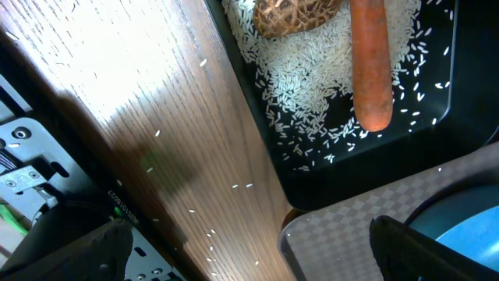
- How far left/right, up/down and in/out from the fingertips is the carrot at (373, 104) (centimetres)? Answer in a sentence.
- It needs 9.3 cm to the right, 1.2 cm up and 11.4 cm forward.
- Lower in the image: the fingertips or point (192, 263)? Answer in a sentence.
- Point (192, 263) is lower in the image.
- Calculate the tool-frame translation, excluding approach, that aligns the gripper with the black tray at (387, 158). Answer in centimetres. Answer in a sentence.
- The sideways and vertical offset from the gripper's axis to the black tray at (387, 158) is 13.1 cm to the right and 5.0 cm down.
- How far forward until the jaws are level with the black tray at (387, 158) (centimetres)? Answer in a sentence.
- The black tray at (387, 158) is 14.0 cm ahead.
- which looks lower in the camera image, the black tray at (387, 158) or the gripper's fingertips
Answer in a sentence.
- The gripper's fingertips are lower in the camera image.
